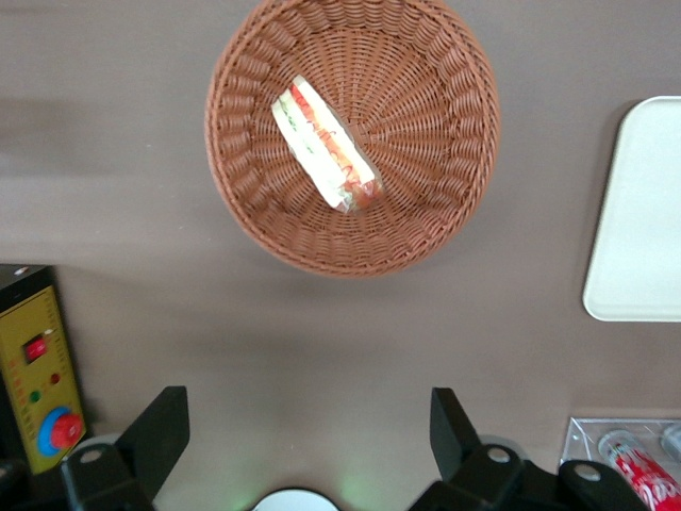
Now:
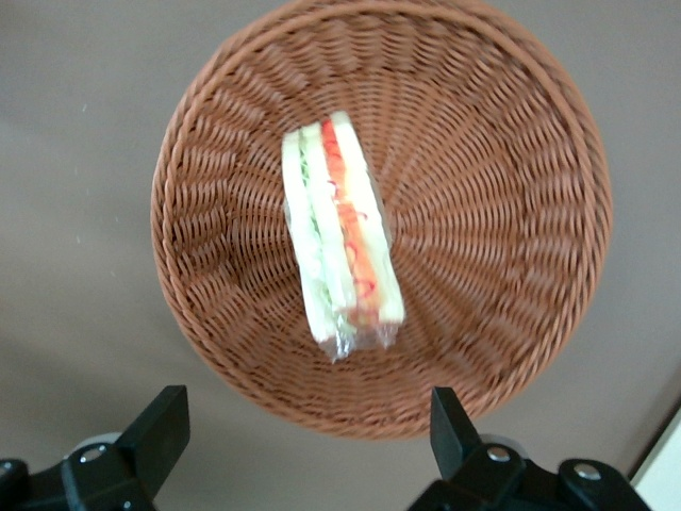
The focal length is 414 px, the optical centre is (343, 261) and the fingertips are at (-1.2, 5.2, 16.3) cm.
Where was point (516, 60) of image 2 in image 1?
out of view
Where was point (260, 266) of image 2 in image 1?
[293, 194]
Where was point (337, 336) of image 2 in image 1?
[343, 200]
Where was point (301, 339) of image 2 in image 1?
[337, 229]
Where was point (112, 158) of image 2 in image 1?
[178, 168]
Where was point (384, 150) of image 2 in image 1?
[334, 86]
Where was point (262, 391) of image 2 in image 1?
[325, 265]
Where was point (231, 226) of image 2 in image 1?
[265, 177]
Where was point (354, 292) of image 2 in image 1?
[343, 175]
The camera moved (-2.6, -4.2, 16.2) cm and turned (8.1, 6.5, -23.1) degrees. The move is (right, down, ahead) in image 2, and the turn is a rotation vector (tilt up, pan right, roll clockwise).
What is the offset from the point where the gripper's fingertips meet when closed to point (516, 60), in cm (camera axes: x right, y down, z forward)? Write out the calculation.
Match in image 1: out of view, so can't triangulate
Depth ≈ 24.2 cm
Right of the camera ≈ 10.2 cm
Down from the camera ≈ -11.9 cm
Offset = (right, down, depth) − fingertips = (10.2, -11.9, 24.2) − (-1.2, 5.2, 16.3) = (11.4, -17.1, 7.9) cm
Is that point where the fingertips would close? no
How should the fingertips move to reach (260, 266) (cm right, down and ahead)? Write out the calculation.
Match in image 1: (293, 194)
Lens distortion: small
With the camera's turn undone = (293, 194) rotated by (-8.1, -6.5, 23.1) degrees = (266, 227)
Shift in y = 227 − 266 = -39 px
Pixels from centre = 227 − 261 = -34 px
Depth = (focal length × move down − pixels from centre × move ahead) ÷ shift = (414 × (-4.2) − (-34) × 16.2) ÷ (-39) = (-1738.8 − (-550.8)) ÷ (-39) = -1188 ÷ (-39) = 30.5 cm
Right of the camera = (x − centre x) × depth ÷ focal length = (260 − 343) × 30.5 ÷ 414 = -6.1 cm
Down from the camera = (y − centre y) × depth ÷ focal length = (266 − 261) × 30.5 ÷ 414 = 0.4 cm
Offset = (right, down, depth) − fingertips = (-6.1, 0.4, 30.5) − (-1.2, 5.2, 16.3) = (-4.9, -4.8, 14.2) cm
Is that point where the fingertips would close? no
